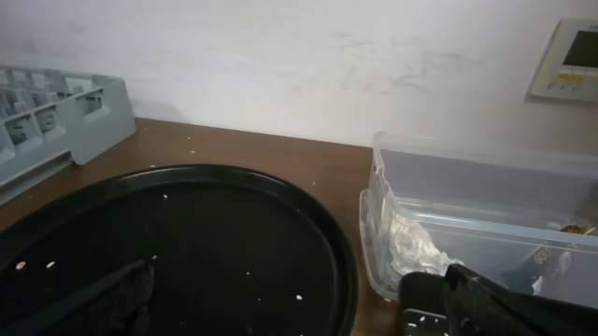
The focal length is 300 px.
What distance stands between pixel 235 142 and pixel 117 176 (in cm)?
23.0

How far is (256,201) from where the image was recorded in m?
0.421

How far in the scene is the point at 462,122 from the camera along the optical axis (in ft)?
1.924

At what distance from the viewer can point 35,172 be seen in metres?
0.409

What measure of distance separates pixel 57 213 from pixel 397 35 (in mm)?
571

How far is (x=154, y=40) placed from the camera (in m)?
0.595

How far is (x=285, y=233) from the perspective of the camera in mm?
366

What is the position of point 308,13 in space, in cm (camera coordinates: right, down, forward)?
(2.2, -27.3, 53.5)

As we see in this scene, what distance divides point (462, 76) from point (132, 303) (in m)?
0.615

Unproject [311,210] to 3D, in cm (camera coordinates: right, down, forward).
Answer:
(2.0, 5.6, 39.3)

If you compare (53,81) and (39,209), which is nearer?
(39,209)

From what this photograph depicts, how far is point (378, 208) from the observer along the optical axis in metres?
0.315

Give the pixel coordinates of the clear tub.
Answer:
(486, 188)

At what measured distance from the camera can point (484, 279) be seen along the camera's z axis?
3.14 inches

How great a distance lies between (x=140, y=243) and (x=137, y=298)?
0.286m

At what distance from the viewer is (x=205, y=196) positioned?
0.421m

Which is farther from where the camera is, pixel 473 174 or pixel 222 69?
pixel 222 69

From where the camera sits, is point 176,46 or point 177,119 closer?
point 176,46
